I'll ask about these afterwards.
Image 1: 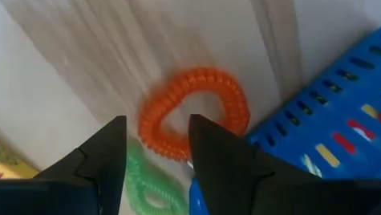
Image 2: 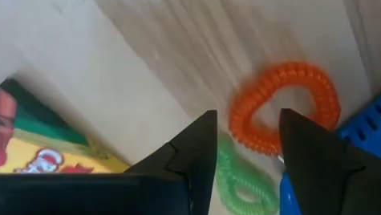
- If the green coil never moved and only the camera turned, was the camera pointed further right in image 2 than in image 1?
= no
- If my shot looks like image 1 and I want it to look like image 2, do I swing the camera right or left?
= left
